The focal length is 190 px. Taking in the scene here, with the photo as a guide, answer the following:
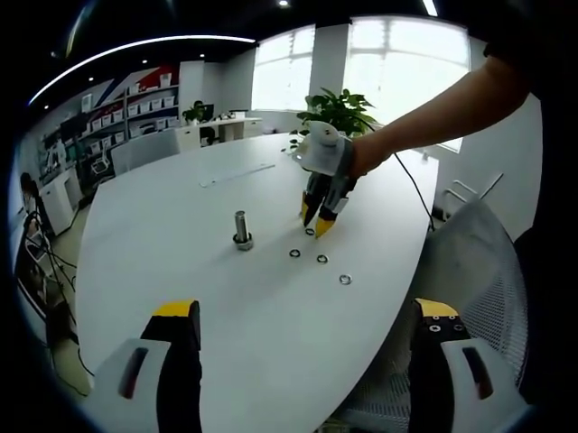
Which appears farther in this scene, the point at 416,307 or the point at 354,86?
the point at 354,86

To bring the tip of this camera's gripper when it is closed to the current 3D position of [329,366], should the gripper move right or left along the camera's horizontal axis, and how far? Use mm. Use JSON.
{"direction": "right", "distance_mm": 30}

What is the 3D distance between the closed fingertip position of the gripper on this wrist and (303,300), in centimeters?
13.8

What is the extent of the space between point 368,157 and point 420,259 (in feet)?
0.80

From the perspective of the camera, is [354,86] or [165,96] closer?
[354,86]

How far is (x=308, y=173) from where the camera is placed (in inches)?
26.11

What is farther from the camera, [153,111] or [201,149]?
[153,111]

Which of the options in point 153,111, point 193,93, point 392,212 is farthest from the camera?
point 193,93

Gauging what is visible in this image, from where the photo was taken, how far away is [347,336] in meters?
0.20

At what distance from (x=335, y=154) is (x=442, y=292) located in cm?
29.2

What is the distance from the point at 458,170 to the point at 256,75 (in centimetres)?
419.8

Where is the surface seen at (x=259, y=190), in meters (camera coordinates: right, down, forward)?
(-0.110, -0.084, 0.521)

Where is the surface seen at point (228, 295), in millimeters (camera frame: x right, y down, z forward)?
(-99, 104, 239)

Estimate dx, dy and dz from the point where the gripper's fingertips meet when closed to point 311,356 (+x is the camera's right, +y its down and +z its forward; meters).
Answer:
(0.010, 0.095, 0.061)

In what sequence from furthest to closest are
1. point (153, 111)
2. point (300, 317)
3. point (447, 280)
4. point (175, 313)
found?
point (153, 111) → point (447, 280) → point (300, 317) → point (175, 313)

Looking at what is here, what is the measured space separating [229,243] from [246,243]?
40 millimetres

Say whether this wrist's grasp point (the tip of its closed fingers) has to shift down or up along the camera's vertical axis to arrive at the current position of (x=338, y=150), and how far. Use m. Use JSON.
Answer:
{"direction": "up", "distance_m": 0.158}

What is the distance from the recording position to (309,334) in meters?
0.20

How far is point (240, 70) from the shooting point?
3394mm

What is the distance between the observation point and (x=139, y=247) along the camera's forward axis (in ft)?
0.94

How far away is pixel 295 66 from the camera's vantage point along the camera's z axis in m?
2.65

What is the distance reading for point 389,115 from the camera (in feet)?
6.95

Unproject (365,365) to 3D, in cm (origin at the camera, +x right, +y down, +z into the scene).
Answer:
(7.6, 16.7, 16.4)

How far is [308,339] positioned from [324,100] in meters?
1.00

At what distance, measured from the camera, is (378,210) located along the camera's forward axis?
0.47m

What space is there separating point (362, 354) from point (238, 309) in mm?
166

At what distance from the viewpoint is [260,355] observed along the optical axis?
173mm
